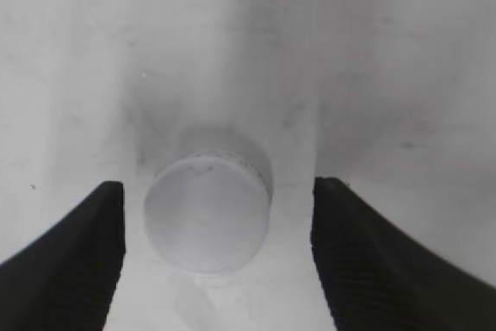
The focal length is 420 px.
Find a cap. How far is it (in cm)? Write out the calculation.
Pixel: (207, 210)
Opposite edges: (144, 213), (269, 213)
Apparent size = 269 − 144 = 125 px
Actual size ≈ 4.1 cm
Distance from the camera = focal length × actual size / apparent size = 420 × 4.1 / 125 = 13.8 cm
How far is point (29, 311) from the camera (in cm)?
6.4
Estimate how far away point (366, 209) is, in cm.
9.8
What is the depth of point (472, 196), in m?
0.130
